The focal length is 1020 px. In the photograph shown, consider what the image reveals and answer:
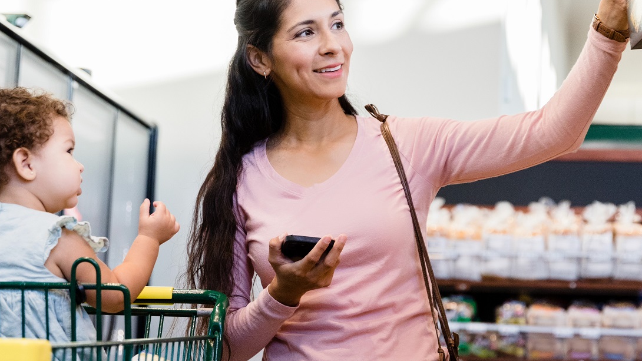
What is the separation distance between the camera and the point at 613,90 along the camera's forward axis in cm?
1339

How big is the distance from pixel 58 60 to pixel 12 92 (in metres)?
2.82

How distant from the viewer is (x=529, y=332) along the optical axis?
4.57m

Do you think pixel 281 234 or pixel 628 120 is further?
pixel 628 120

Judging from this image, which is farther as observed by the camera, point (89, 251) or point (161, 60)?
point (161, 60)

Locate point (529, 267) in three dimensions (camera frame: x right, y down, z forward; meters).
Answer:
(0.93, 0.39, 4.56)

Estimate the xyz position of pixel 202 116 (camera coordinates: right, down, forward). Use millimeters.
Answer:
(-650, -353, 5590)

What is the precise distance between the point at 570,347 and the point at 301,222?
302cm

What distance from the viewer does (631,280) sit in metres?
4.54

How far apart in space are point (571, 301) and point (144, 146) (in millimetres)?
2383

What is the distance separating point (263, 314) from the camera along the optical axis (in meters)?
1.73

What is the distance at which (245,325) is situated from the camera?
178cm

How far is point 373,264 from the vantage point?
1767mm

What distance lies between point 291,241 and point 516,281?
3.13m

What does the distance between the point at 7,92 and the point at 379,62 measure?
3.68 meters

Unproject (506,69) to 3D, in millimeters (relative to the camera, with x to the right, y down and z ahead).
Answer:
(979, -585, 5413)

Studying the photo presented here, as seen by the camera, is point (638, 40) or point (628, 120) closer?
point (638, 40)

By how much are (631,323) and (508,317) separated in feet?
1.76

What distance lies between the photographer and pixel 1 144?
1754mm

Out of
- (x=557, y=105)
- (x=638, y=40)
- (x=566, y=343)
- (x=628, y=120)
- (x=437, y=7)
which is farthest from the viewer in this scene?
(x=628, y=120)

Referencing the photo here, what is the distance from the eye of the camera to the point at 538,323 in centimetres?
457

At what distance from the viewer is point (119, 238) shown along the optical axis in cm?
536

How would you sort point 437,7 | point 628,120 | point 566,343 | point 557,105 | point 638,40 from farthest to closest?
point 628,120
point 437,7
point 566,343
point 557,105
point 638,40
